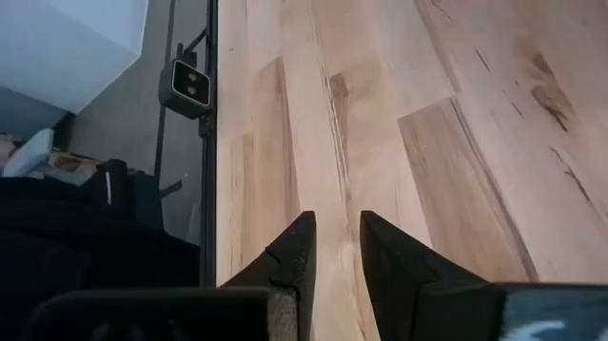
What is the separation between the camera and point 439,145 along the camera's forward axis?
0.624 ft

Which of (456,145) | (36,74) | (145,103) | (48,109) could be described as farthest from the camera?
(48,109)

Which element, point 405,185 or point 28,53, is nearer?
point 405,185

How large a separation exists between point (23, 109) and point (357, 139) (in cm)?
415.1

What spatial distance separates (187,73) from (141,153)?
2186 mm

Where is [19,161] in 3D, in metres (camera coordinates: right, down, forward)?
(-0.879, -0.029, 0.963)

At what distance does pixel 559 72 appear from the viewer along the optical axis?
0.164 m

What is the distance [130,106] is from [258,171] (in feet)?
9.093

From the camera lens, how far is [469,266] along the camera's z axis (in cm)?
16.2

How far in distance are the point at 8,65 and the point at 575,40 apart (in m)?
3.814

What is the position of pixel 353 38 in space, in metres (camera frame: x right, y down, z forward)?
(0.042, -0.111, 0.257)

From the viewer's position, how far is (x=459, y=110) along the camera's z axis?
0.189 meters

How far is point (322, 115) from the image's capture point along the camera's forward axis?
253 mm

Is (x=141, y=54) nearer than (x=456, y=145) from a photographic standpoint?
No

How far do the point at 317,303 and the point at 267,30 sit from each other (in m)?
0.274

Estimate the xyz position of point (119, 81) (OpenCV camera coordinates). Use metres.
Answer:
(-1.751, -0.849, 2.949)

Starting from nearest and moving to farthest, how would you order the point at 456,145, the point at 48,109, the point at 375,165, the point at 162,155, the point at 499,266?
the point at 499,266
the point at 456,145
the point at 375,165
the point at 162,155
the point at 48,109

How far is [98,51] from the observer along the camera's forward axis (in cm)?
274.3

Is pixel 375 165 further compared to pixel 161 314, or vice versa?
pixel 375 165

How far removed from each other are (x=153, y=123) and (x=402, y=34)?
2.362 metres

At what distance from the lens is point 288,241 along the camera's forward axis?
0.259 feet

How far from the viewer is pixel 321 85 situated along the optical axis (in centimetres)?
26.3

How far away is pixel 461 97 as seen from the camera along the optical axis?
0.191m
